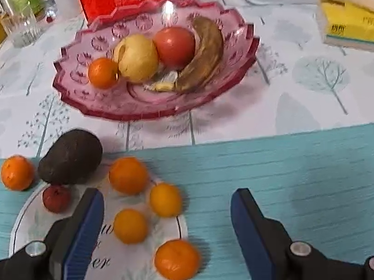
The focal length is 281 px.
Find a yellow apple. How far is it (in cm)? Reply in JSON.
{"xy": [139, 58], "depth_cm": 36.0}
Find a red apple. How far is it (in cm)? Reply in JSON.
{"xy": [176, 46], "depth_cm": 37.0}
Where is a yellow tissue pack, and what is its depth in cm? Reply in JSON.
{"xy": [357, 25], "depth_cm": 36.5}
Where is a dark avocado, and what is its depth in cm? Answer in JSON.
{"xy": [71, 157], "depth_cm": 28.1}
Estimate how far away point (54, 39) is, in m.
0.557
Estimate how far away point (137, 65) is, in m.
0.362
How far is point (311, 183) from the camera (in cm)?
26.6
